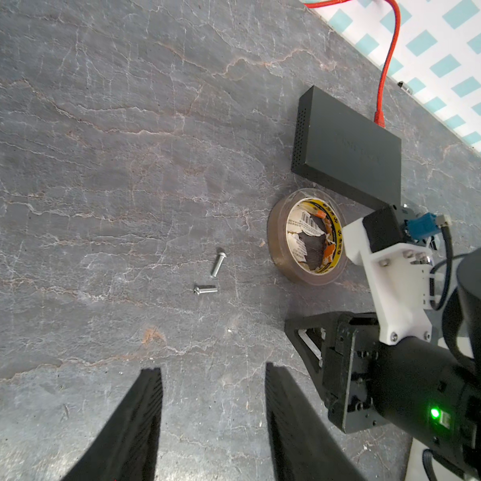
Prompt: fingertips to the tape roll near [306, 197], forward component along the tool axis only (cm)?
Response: 21.7cm.

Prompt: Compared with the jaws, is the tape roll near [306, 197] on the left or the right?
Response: From what I can see, right.

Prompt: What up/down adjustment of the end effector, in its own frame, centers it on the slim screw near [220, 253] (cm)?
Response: Move the gripper 4.7cm down.

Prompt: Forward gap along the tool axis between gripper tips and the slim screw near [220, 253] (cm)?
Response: Something like 16.5cm.

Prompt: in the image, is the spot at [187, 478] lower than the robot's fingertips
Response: Yes.

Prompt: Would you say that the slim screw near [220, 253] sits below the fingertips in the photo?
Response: No.

